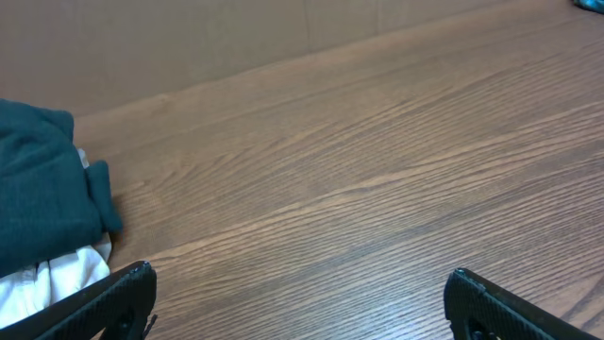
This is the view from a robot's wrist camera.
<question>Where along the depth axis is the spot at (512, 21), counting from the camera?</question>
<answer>~597 millimetres.</answer>
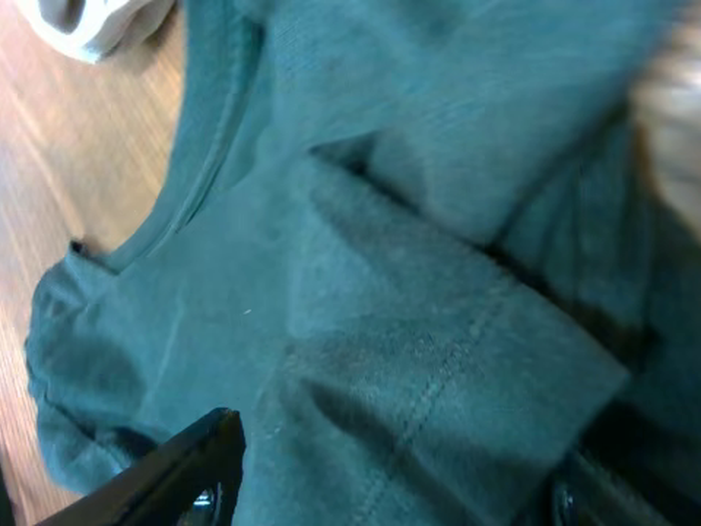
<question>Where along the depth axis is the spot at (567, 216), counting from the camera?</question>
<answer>~97 millimetres.</answer>
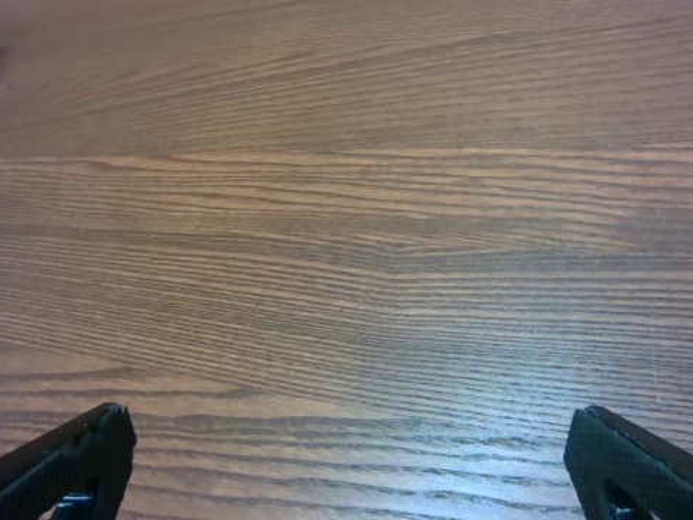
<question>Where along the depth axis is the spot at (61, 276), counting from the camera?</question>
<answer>~310 millimetres.</answer>
